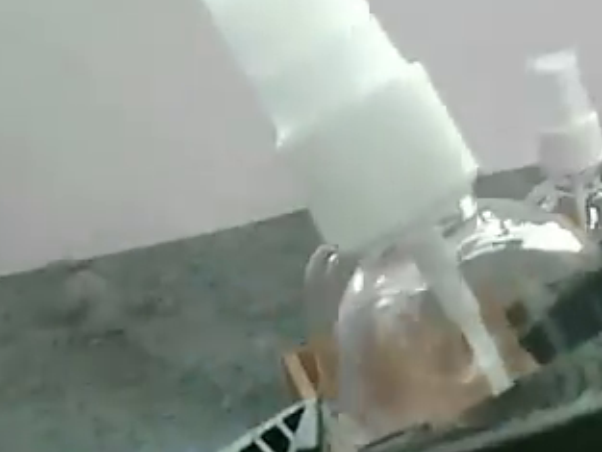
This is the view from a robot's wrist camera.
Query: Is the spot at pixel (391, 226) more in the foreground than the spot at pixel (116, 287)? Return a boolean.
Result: True
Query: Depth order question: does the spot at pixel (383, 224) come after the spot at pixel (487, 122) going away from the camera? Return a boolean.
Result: False
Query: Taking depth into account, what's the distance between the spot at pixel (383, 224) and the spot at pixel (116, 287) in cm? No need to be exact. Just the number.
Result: 40
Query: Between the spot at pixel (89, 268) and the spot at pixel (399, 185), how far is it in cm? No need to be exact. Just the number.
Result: 42
